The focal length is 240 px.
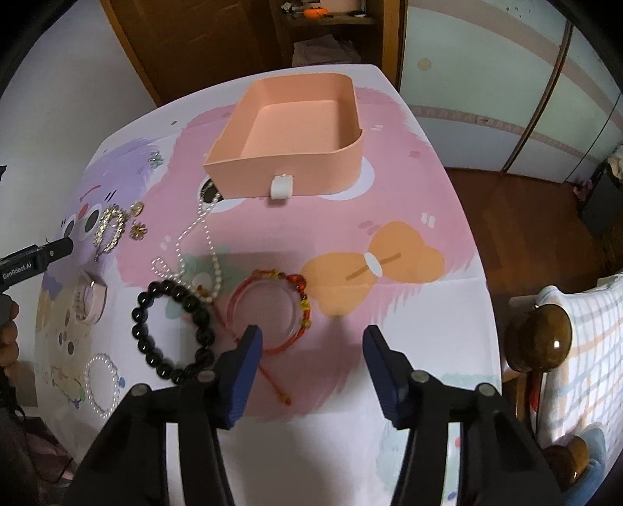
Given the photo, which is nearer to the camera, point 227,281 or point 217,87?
point 227,281

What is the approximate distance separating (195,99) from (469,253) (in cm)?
49.4

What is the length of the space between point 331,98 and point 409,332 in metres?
0.292

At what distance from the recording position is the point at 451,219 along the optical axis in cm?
18.2

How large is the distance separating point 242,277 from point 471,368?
191 mm

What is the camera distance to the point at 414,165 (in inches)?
8.20

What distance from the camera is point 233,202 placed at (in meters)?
0.211

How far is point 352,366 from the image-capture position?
15.0 centimetres

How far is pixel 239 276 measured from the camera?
0.598 ft

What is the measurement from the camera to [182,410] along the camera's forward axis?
0.186 ft

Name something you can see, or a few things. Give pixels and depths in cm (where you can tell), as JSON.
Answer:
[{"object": "red cord bracelet", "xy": [273, 308]}, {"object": "tabletop", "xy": [428, 350], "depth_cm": 14.7}, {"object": "black bead bracelet", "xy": [171, 331]}, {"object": "long pearl strand", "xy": [203, 241]}, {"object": "pink box", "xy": [288, 129], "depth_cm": 24.3}]

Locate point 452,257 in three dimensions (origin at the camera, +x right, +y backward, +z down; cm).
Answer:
(11.3, -16.9, -0.8)

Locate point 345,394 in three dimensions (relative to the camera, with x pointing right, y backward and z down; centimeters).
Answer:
(2.2, -14.3, 8.4)

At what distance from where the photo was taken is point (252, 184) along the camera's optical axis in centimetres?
19.3

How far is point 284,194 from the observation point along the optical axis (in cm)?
17.5

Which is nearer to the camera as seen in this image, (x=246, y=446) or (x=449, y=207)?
(x=246, y=446)

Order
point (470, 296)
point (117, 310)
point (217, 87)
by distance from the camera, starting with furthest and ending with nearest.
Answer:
point (217, 87)
point (117, 310)
point (470, 296)

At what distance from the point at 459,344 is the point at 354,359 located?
80mm
